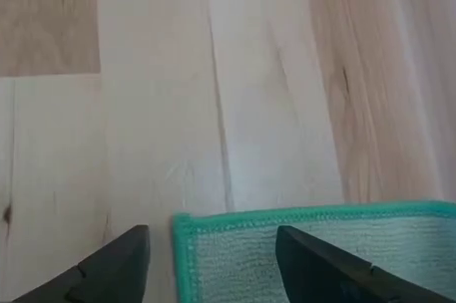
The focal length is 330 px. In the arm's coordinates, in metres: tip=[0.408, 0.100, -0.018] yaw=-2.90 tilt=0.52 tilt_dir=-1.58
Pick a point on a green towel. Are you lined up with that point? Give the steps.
Green towel: pixel (427, 240)
Spot straight below the gripper: (213, 236)
Error right in the picture ≈ 0.076 m
Error up in the picture ≈ -0.002 m
Picture right, in the arm's axes = (cos(yaw), sin(yaw)) = (cos(-2.90), sin(-2.90)) = (-0.971, -0.239)
Picture up, in the arm's axes = (-sin(yaw), cos(yaw)) = (0.239, -0.971)
Move = error right × picture right + error up × picture up = 0.076 × (-0.971, -0.239) + (-0.002) × (0.239, -0.971) = (-0.074, -0.016) m
Goal = tip + move = (0.408, 0.100) + (-0.074, -0.016) = (0.334, 0.084) m
Length of the move = √((-0.074)² + (-0.016)²) = 0.076 m
Lined up (within 0.02 m)? 0.076 ≥ 0.02, so no
